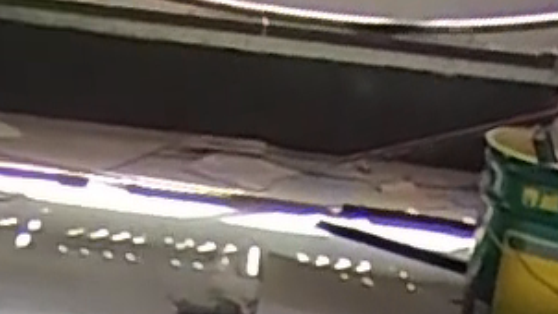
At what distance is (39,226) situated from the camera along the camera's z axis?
2150 millimetres

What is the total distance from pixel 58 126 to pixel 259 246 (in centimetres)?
96.8

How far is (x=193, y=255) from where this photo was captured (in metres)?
2.103

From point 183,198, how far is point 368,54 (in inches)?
21.95

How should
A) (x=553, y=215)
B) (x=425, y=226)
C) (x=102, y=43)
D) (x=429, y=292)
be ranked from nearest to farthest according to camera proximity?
(x=553, y=215), (x=429, y=292), (x=425, y=226), (x=102, y=43)

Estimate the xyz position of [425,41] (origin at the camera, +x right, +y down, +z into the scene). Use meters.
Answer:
(0.321, -0.253, 2.371)

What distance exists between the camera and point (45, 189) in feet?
7.640

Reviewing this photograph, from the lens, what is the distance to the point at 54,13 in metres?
2.525

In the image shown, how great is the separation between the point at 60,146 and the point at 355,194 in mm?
767

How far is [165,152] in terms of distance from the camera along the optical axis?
2.733m

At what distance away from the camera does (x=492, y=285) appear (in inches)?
71.91

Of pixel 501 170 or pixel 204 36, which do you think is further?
pixel 204 36

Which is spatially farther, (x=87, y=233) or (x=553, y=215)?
(x=87, y=233)

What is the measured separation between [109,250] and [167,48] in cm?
66.2

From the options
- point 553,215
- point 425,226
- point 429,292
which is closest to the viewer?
point 553,215

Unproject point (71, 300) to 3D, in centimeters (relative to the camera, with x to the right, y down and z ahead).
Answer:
(-36.1, 24.9, 183.4)

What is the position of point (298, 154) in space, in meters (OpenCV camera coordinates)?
(0.050, -0.007, 2.823)

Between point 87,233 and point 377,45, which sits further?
point 377,45

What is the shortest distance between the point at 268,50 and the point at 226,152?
0.336m

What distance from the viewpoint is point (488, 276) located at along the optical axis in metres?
1.893

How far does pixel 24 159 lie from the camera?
8.316 feet

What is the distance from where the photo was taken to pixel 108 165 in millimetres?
2629

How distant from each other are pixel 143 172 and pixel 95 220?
0.383 m
